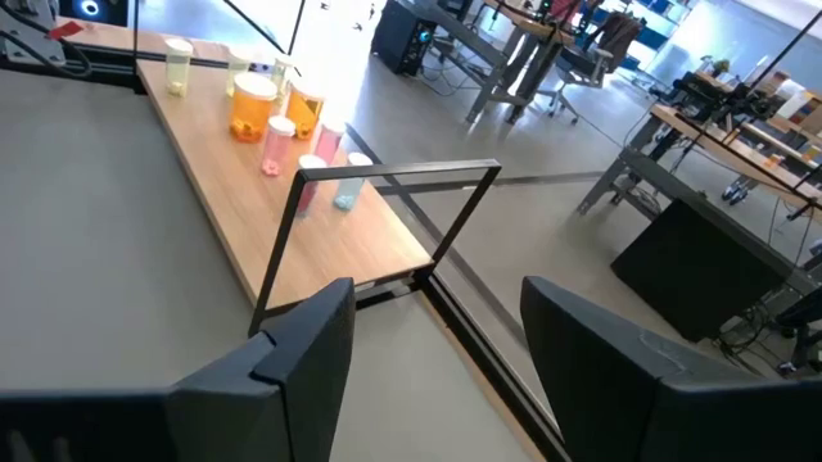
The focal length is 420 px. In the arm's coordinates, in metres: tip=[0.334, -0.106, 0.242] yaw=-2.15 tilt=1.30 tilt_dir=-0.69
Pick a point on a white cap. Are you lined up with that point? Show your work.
White cap: pixel (252, 84)
Where the gripper would land if lowered straight down: below the picture
Error right in the picture ≈ -0.144 m
Error up in the picture ≈ 0.375 m
Picture right, in the arm's axes = (cos(yaw), sin(yaw)) = (cos(-2.15), sin(-2.15)) = (-0.547, -0.837)
Picture up, in the arm's axes = (-sin(yaw), cos(yaw)) = (0.837, -0.547)
Move = error right × picture right + error up × picture up = -0.144 × (-0.547, -0.837) + 0.375 × (0.837, -0.547) = (0.393, -0.085) m
New position = tip + move = (0.334, -0.106) + (0.393, -0.085) = (0.727, -0.191) m
Distance to move = √(0.393² + (-0.085)²) = 0.402 m
Lined up (within 0.02 m)? 0.402 ≥ 0.02, so no
